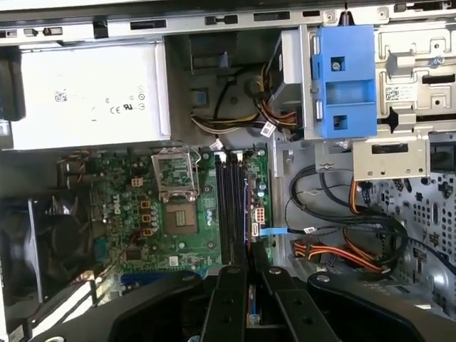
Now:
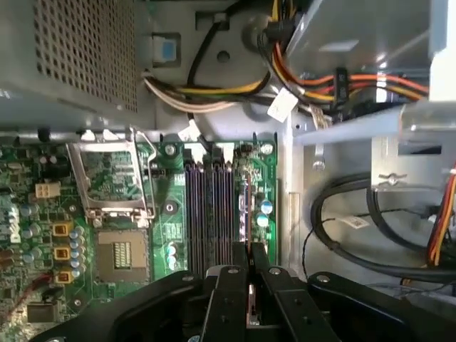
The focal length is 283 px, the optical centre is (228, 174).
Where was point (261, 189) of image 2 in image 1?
[259, 175]
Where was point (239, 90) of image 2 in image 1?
[244, 119]
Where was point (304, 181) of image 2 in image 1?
[284, 170]
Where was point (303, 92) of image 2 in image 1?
[278, 122]
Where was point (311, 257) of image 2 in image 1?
[289, 214]
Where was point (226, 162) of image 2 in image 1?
[239, 161]
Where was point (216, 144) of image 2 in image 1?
[232, 151]
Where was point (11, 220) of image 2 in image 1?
[114, 201]
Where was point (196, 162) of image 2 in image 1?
[222, 162]
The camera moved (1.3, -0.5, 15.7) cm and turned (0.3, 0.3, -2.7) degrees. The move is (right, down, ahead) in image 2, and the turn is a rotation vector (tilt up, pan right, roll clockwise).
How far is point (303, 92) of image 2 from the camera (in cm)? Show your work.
In image 1: (278, 122)
Lens distortion: small
Without the rotation = (278, 122) rotated by (-0.3, -0.3, 2.7) degrees = (279, 126)
Parallax in y = 126 - 92 = 34 px
Pixels from centre = 126 - 174 = -48 px
Depth = (focal length · move down - pixels from centre · move ahead) / parallax = (283 · (-0.5) - (-48) · 15.7) / 34 = (-141.5 - (-753.6)) / 34 = 612.1 / 34 = 18.0 cm
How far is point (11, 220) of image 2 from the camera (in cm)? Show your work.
In image 1: (114, 201)
Lens distortion: small
Without the rotation = (114, 201) rotated by (-0.3, -0.3, 2.7) degrees = (111, 197)
Parallax in x = 111 - 11 = 100 px
Pixels from centre = 111 - 228 = -117 px
Depth = (focal length · move right - pixels from centre · move ahead) / parallax = (283 · 1.3 - (-117) · 15.7) / 100 = (367.9 - (-1836.9)) / 100 = 2204.8 / 100 = 22.0 cm
